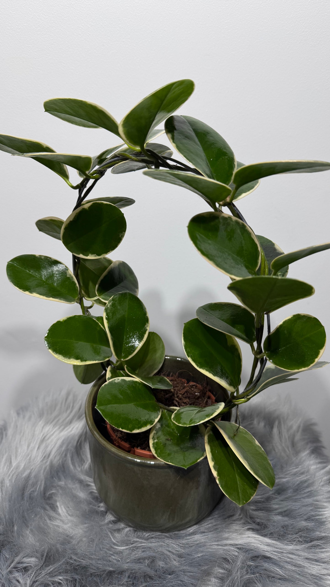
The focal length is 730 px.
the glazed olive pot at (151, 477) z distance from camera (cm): 66.0
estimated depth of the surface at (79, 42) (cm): 83.1
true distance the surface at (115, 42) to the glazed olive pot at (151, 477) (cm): 48.6
